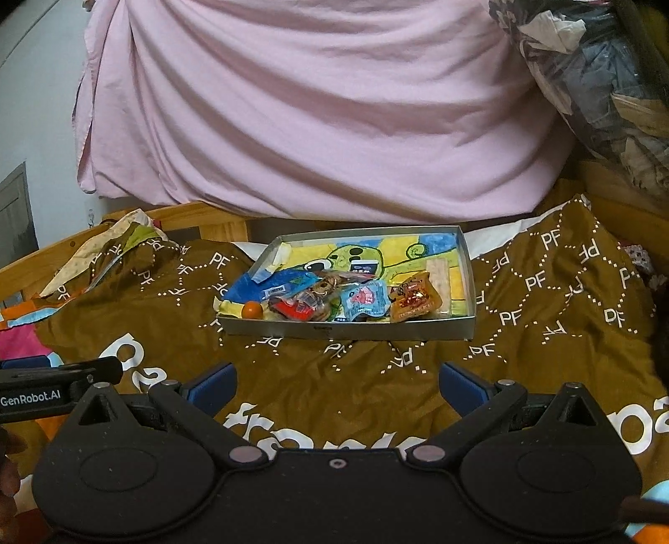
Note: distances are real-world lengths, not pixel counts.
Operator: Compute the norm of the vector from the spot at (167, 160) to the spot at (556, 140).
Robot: 86.1 cm
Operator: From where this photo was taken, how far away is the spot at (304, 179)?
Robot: 54.6 cm
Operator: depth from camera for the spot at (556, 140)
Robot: 46.5 cm
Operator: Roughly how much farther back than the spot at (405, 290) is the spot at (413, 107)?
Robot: 11.6 cm
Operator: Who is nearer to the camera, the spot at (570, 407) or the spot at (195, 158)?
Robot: the spot at (570, 407)
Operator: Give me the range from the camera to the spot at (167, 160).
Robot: 62.1 cm
